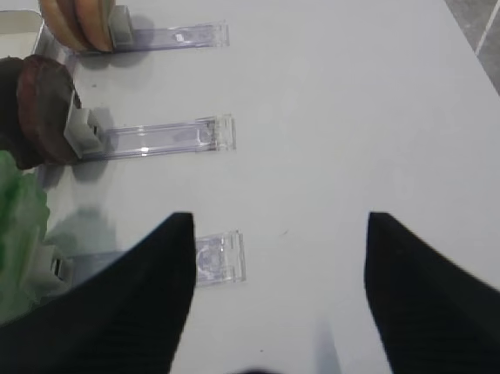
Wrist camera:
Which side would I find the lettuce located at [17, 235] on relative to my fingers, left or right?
left
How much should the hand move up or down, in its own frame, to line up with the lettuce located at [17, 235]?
down: 60 millimeters
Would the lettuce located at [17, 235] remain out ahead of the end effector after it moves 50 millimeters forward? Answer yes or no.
yes
